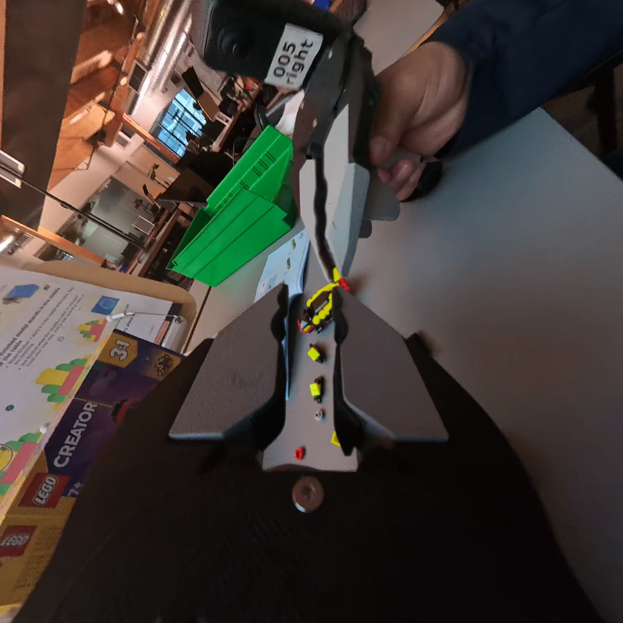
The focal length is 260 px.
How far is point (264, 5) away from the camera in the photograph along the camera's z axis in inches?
5.88

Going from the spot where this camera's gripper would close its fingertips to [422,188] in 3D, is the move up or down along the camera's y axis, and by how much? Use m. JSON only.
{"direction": "up", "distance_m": 0.097}

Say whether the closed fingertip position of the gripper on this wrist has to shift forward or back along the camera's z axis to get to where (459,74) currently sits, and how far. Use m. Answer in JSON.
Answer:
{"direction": "forward", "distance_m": 0.032}

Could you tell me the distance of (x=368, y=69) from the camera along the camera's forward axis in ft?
0.50

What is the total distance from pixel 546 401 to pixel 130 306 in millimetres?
466

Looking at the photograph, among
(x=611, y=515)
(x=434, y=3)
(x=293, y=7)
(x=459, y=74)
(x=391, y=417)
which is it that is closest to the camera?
(x=391, y=417)

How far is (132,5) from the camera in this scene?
16.102ft

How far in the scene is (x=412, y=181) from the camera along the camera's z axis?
21.7 cm

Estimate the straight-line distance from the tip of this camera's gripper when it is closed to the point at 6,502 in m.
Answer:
0.27

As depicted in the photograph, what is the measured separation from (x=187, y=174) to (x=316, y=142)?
0.92 meters

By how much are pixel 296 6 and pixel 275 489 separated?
24.9cm

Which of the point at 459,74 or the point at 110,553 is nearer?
the point at 110,553

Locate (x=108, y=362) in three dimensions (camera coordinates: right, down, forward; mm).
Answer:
(-198, 50, 255)

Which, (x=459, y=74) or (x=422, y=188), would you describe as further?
(x=422, y=188)

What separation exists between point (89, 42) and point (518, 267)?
24.558 ft

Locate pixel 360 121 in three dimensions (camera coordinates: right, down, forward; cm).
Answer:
(2.8, -10.7, 14.8)

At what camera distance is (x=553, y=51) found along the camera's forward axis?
0.598 ft

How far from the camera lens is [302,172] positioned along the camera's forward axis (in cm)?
20.3

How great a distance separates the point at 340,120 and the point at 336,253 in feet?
0.27

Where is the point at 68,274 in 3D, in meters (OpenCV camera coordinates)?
(-0.360, -0.055, 0.387)

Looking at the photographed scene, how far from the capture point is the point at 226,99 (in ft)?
11.14

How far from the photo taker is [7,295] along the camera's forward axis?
34.4cm

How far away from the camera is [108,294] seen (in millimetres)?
389

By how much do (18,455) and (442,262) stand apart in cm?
44.0

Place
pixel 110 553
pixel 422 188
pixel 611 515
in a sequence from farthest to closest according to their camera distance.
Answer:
pixel 422 188, pixel 611 515, pixel 110 553

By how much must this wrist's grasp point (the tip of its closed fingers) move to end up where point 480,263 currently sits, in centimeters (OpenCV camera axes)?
(11.5, -1.7, 2.5)
